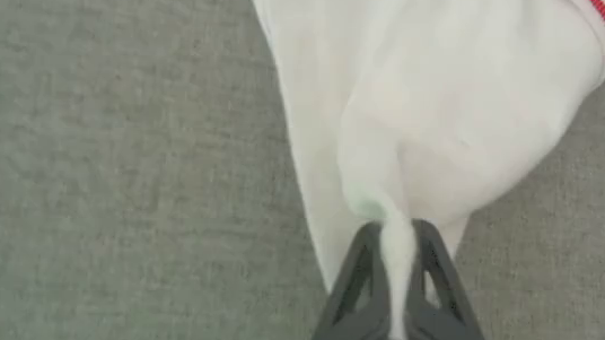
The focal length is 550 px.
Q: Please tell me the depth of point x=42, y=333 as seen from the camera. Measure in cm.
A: 13.4
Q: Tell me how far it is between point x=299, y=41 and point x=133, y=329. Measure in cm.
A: 8.1
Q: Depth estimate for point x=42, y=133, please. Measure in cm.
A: 14.6
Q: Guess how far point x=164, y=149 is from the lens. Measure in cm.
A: 15.1
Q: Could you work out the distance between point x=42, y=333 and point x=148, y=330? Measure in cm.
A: 2.2
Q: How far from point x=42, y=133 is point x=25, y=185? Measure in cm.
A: 1.3
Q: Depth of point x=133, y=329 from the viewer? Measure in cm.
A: 13.7
